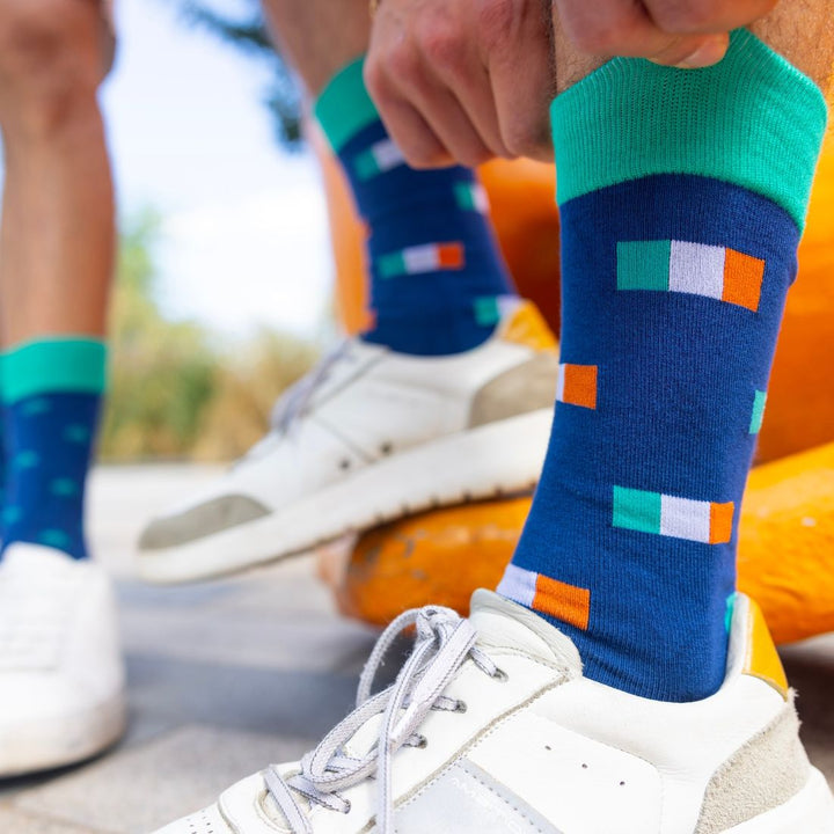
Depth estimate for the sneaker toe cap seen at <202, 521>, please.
About 29.6 in from the camera.
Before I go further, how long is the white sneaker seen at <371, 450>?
Around 10.4 in long.
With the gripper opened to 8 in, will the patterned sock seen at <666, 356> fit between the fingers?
yes
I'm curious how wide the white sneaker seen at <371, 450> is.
That'd be about 3.9 in.
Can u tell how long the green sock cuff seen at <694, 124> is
About 4.2 in, I think.
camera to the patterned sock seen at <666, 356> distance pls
20.7 in from the camera.
